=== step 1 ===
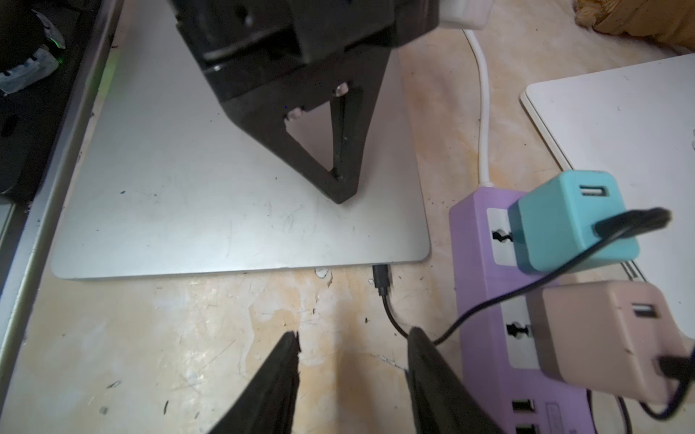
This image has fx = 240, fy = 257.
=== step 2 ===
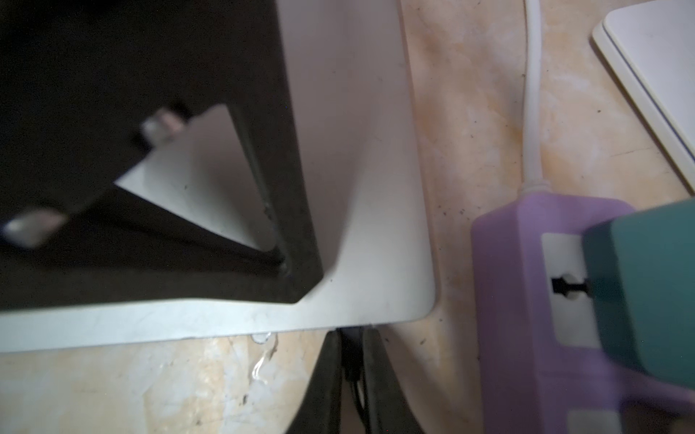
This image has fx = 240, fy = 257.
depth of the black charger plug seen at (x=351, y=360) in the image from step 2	3.6 inches.
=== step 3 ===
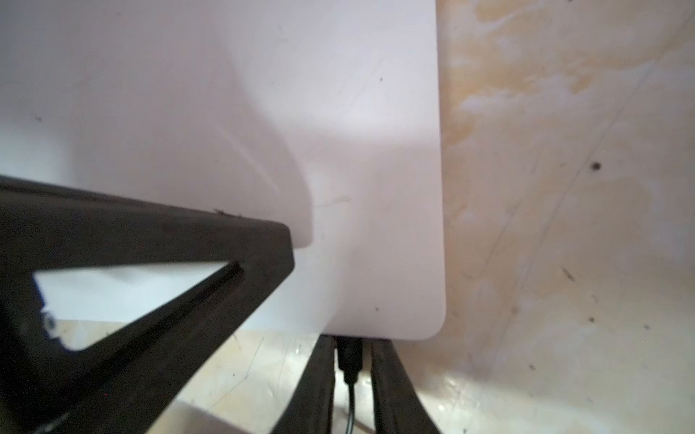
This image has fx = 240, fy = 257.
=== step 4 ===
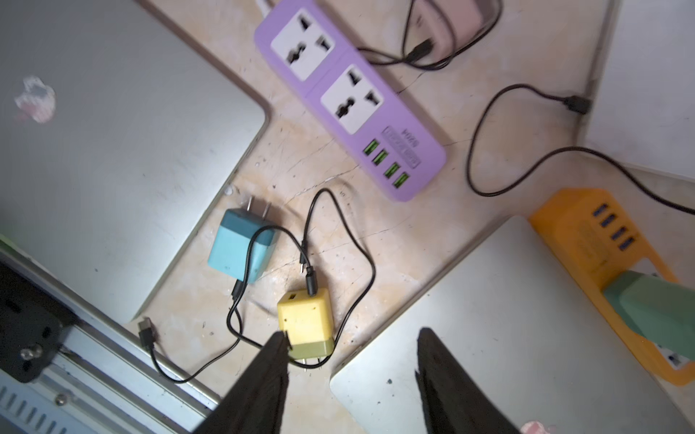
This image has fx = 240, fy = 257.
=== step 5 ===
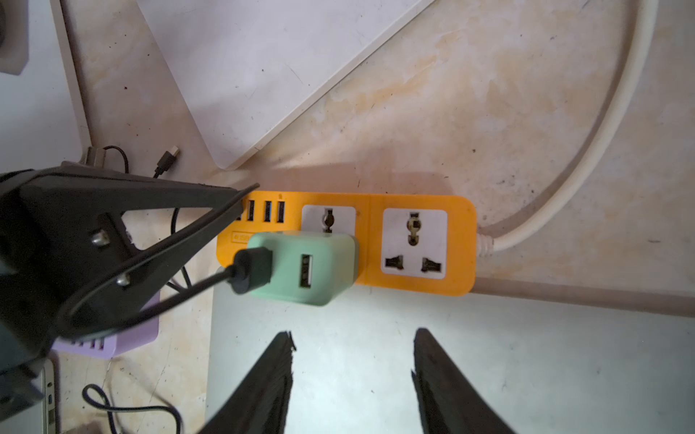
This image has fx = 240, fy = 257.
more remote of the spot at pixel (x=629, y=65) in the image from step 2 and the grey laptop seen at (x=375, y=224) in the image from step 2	The spot at pixel (x=629, y=65) in the image from step 2.
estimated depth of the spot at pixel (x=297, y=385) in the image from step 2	3.7 inches.
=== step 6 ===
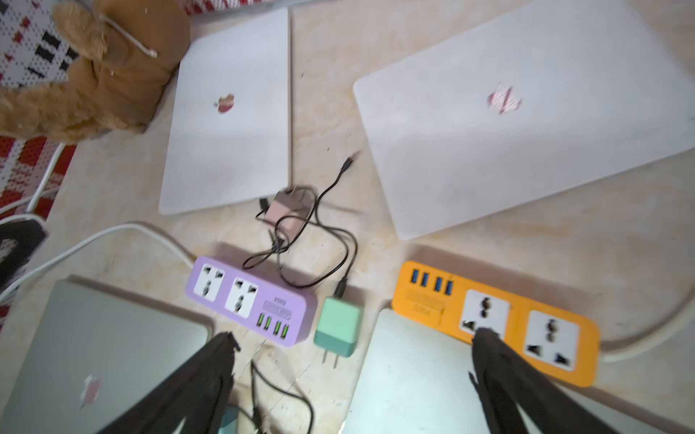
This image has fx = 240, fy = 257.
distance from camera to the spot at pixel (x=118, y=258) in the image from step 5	4.6 inches.
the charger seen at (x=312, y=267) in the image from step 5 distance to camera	3.9 inches.
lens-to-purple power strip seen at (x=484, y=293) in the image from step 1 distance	5.6 inches.
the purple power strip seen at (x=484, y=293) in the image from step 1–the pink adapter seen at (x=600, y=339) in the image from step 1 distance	1.9 inches.
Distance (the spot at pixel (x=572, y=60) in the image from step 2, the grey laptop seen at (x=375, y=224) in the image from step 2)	6.3 inches.
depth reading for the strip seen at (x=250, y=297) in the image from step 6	10.7 inches.
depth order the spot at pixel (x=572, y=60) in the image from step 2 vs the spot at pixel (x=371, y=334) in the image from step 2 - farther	The spot at pixel (x=572, y=60) in the image from step 2.
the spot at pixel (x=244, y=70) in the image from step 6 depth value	15.3 inches.
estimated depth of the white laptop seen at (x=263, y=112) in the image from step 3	3.3 inches.
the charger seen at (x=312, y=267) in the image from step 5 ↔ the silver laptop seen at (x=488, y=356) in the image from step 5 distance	4.4 inches.
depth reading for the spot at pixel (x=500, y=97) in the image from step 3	3.2 inches.
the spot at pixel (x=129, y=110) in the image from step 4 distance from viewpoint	7.6 inches.
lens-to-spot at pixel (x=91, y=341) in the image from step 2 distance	3.4 inches.
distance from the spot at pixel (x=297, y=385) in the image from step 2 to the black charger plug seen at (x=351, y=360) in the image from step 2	0.9 inches.
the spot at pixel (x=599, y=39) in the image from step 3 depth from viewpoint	3.0 inches.
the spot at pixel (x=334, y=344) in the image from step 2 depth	3.5 inches.
